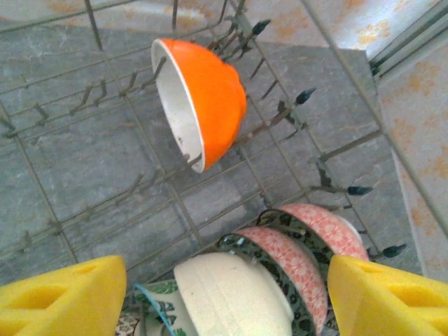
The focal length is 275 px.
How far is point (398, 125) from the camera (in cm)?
47.1
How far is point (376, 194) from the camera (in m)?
0.389
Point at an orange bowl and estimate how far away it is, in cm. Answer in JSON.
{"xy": [210, 98], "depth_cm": 19.8}
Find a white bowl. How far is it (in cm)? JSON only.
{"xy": [231, 294], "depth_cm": 18.2}
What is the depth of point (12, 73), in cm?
30.8
